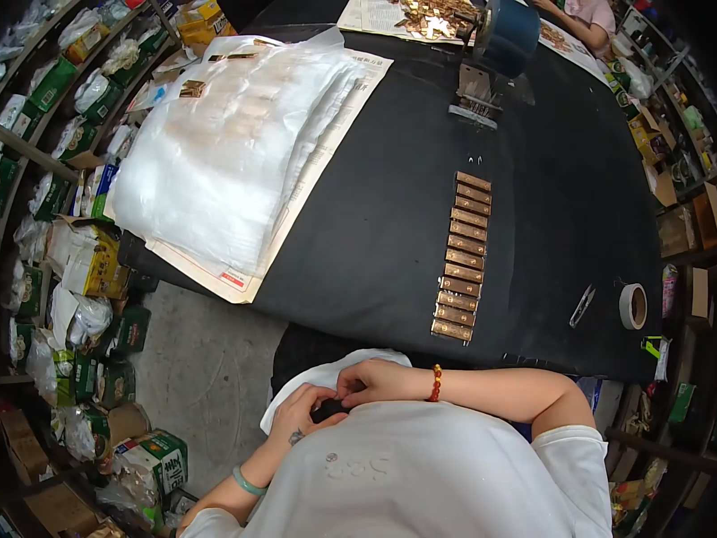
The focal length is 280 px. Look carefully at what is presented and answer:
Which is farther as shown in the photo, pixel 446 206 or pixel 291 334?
pixel 291 334

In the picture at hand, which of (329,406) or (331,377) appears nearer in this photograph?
(329,406)

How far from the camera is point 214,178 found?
1.055 ft

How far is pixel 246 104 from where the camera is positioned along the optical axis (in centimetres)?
31.5

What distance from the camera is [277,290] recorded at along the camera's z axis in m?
0.359

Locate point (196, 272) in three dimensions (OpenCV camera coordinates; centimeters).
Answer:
(-23.3, 0.3, 34.9)

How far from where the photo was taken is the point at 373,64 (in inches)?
17.37

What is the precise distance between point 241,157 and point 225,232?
10.2 centimetres

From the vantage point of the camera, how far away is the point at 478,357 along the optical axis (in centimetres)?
34.9

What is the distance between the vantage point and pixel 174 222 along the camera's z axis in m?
0.332

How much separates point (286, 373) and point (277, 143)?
0.341 m

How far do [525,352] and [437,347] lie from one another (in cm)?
14.9

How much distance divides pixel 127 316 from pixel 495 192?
137.7 centimetres

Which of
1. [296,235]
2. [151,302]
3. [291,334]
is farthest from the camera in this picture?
[151,302]

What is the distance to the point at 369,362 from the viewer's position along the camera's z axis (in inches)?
12.98

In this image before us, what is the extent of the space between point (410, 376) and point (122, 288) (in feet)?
3.809

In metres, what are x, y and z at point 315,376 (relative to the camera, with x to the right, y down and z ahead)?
(-0.063, 0.161, 0.389)

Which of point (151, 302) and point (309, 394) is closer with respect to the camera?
point (309, 394)

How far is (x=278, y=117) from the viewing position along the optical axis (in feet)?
1.019

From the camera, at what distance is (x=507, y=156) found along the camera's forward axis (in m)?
0.414

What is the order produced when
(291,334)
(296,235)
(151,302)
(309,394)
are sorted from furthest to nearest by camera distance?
(151,302)
(291,334)
(296,235)
(309,394)

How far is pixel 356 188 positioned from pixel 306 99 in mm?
148

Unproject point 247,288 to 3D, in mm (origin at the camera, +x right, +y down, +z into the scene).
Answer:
(-152, 26, 354)
